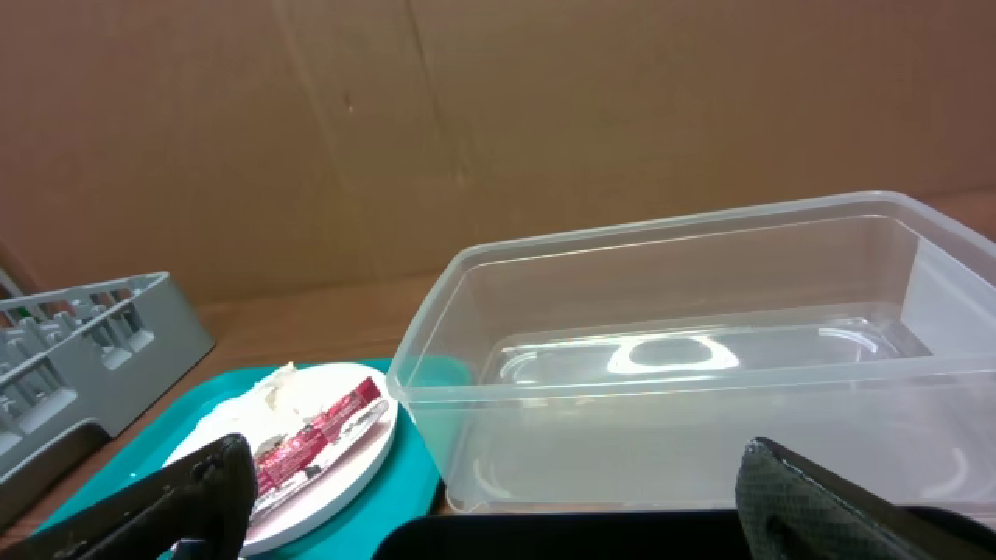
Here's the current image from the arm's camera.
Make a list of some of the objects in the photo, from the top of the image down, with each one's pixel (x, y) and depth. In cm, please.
- gray dish rack: [80, 364], 46.7 cm
- clear plastic container: [634, 366], 39.9 cm
- red snack wrapper: [296, 453], 35.0 cm
- teal tray: [402, 490], 33.9 cm
- white plate: [310, 507], 33.4 cm

